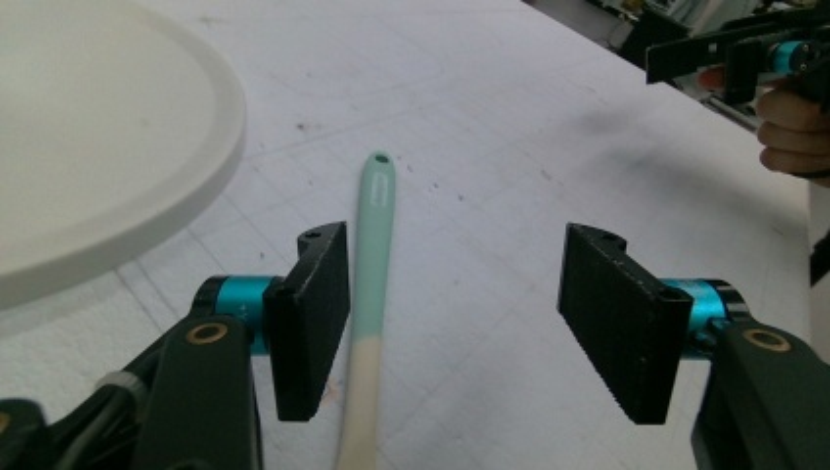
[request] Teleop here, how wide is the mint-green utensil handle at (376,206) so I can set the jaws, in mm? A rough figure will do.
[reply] 12
